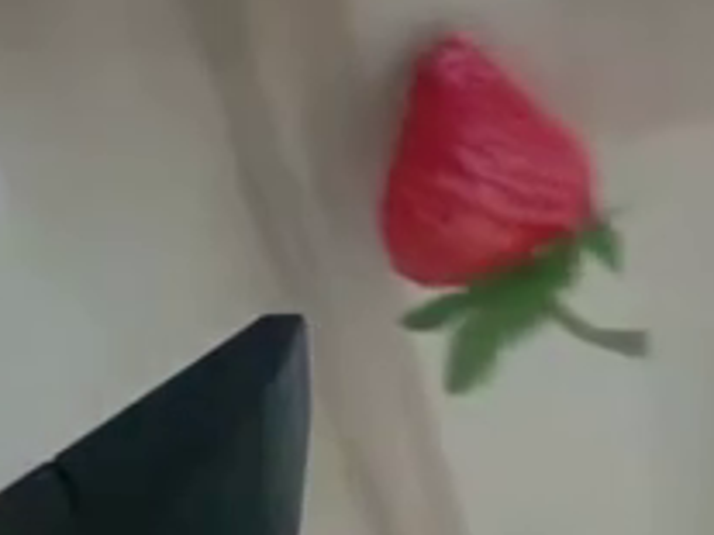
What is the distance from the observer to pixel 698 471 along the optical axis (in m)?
0.212

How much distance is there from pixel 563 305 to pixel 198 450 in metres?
0.123

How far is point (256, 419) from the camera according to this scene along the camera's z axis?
0.281ft

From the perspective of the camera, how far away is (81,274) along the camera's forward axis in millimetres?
184

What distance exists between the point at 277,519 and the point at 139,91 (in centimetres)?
9.2

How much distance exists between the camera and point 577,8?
6.49 inches

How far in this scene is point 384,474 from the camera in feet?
0.681

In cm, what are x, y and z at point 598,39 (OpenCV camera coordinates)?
(3.7, -3.5, 16.8)

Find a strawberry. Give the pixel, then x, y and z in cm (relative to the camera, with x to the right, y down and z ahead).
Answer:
[488, 167], at (2.1, -1.6, 17.5)

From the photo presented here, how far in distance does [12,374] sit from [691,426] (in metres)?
0.120

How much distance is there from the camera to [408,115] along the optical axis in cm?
17.2

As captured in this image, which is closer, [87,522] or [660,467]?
[87,522]

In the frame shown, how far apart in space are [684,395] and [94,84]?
0.116 meters

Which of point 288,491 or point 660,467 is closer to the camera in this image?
point 288,491

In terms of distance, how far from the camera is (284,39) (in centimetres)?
16.6

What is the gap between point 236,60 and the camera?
0.548 feet

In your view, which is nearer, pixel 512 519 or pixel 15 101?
pixel 15 101

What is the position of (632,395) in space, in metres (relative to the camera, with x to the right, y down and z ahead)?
(0.050, 0.023, 0.202)
